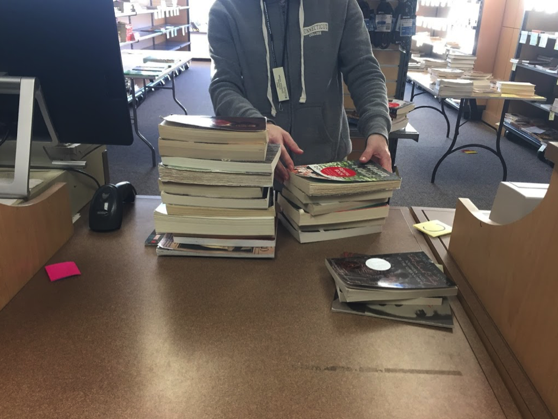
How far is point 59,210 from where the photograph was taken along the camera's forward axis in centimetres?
93

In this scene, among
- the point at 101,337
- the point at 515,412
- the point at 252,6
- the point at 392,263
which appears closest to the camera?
the point at 515,412

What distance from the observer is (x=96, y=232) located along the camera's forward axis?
103 centimetres

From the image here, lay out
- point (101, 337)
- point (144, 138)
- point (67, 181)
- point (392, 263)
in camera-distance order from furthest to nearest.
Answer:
point (144, 138), point (67, 181), point (392, 263), point (101, 337)

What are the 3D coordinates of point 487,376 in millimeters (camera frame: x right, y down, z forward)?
(300, 241, 631)

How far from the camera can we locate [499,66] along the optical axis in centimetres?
515

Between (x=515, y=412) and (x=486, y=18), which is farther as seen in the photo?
(x=486, y=18)

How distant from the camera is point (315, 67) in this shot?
4.58 feet

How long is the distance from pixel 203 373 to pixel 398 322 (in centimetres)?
33

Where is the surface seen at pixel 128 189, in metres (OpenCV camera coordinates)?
(-0.40, -0.05, 1.17)

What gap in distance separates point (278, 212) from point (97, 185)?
0.52 metres

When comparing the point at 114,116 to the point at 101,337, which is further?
the point at 114,116

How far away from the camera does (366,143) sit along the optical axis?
117cm

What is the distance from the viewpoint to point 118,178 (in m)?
3.32

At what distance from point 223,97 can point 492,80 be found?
3215mm

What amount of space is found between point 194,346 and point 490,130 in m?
5.15

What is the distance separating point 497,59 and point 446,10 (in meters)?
2.33

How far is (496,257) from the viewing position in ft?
2.36

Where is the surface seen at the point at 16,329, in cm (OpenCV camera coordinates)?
(-42, 19, 70)

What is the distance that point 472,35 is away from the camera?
5335 mm

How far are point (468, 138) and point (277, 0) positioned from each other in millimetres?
3905

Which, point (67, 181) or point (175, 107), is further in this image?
point (175, 107)

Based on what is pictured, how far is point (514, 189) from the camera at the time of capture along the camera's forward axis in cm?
72
